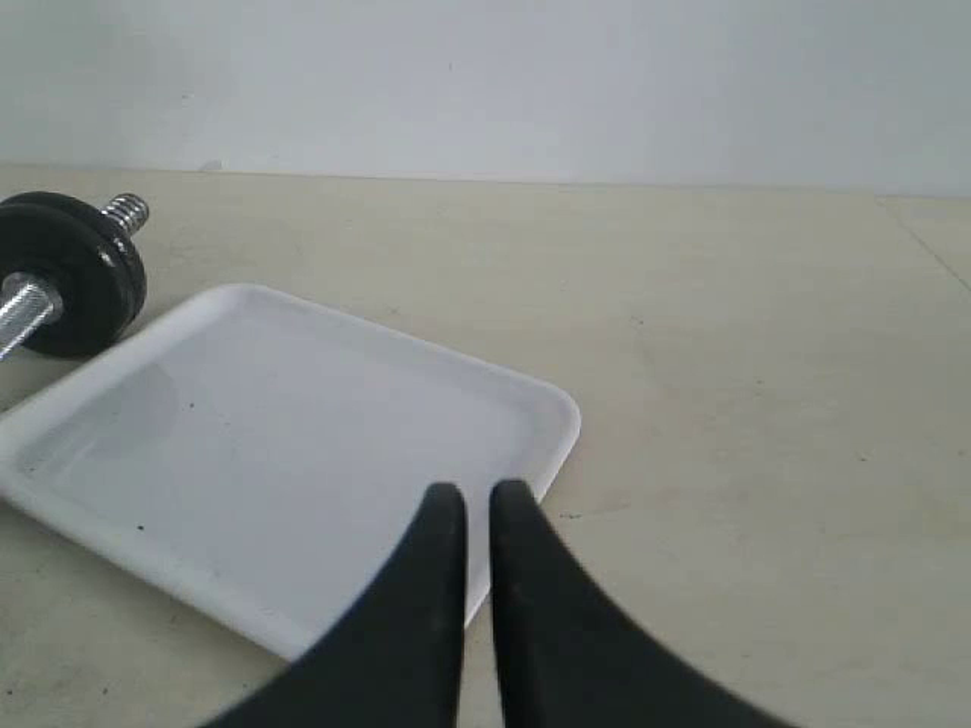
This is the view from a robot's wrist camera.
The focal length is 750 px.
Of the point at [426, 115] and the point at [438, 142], the point at [426, 115] is higher.
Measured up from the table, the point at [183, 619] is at 0.000 m.
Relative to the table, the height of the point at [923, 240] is 0.000 m.
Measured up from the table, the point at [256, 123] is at 0.046 m.
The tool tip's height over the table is 0.167 m.
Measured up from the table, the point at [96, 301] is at 0.040 m.
